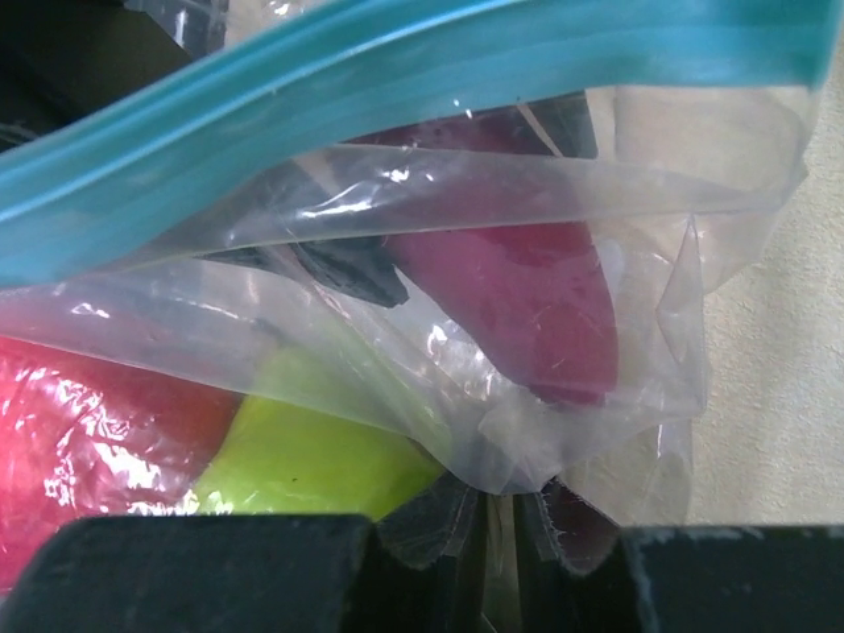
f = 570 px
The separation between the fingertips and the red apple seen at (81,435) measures 103 mm.
